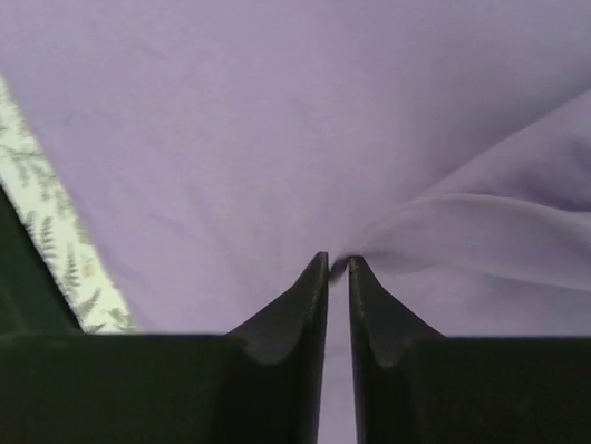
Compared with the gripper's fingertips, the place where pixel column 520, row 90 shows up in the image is higher.
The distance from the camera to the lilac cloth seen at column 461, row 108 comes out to 22.0 centimetres.
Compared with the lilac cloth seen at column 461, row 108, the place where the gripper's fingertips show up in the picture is lower.
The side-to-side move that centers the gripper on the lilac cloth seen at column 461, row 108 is 6.1 centimetres to the right.
